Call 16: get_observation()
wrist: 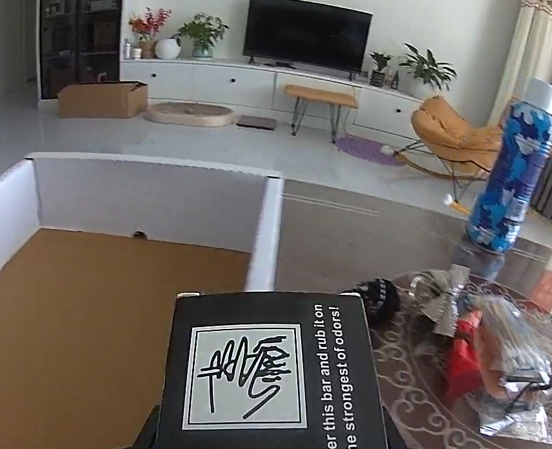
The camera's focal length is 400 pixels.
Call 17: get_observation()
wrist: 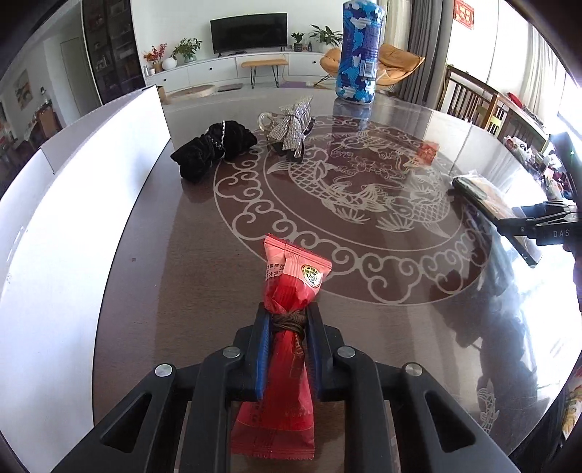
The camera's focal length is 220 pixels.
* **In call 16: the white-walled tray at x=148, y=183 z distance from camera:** 42 cm
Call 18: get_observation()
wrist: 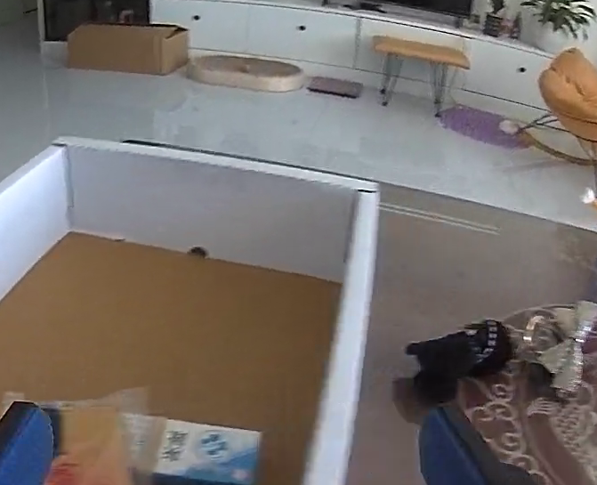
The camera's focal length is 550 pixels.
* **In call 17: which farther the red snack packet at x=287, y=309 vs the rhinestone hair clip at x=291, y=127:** the rhinestone hair clip
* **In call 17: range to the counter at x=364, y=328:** 14 cm
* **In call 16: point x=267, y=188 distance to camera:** 39 cm
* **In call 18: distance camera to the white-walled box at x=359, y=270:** 35 cm
